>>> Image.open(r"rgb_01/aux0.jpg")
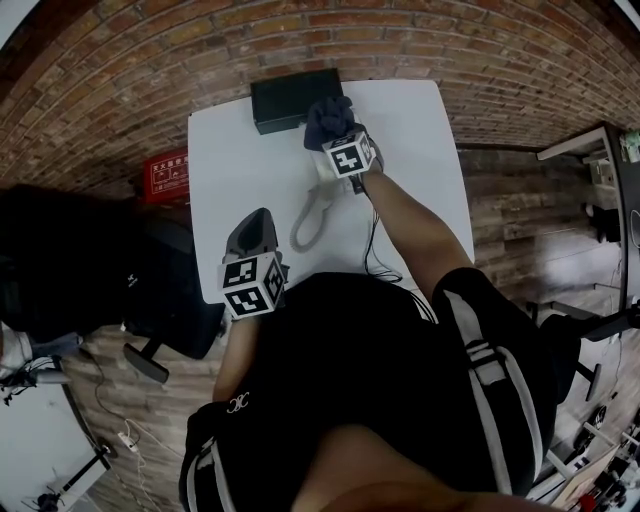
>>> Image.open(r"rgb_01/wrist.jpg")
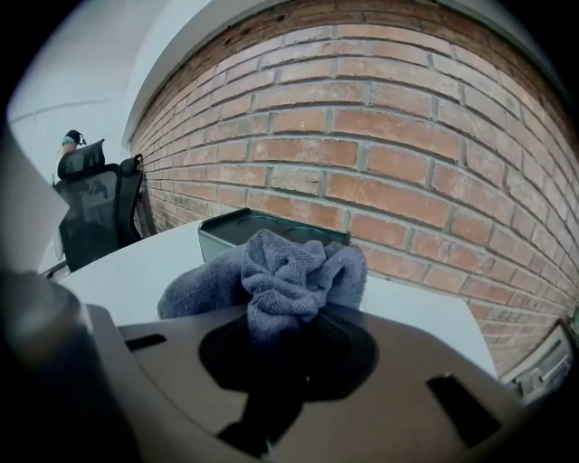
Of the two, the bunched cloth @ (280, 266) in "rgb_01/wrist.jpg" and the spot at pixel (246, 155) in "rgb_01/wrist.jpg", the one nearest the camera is the bunched cloth @ (280, 266) in "rgb_01/wrist.jpg".
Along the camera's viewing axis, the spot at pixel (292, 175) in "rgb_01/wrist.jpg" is 264 mm out.
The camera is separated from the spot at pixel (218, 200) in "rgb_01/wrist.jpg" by 385 mm.
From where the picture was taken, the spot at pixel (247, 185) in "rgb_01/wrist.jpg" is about 320 mm away.
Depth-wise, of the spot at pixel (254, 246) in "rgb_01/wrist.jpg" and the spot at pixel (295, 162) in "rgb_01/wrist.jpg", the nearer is the spot at pixel (254, 246) in "rgb_01/wrist.jpg".
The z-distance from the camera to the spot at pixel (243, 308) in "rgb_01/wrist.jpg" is 80 mm.
